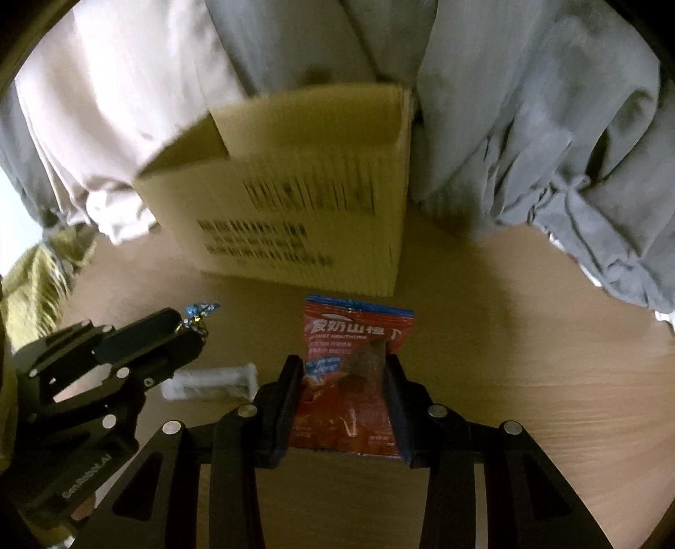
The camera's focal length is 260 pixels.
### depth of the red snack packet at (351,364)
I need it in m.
0.101m

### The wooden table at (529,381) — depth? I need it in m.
0.168m

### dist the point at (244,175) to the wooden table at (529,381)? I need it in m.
0.272m

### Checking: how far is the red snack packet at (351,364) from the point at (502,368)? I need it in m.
0.163m

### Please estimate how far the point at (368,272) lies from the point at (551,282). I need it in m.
0.216m

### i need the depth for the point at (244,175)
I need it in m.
0.148m

